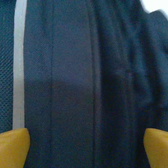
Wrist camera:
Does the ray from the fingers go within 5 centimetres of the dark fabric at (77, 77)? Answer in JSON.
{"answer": true}
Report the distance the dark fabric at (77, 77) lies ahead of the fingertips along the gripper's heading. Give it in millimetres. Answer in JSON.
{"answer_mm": 20}
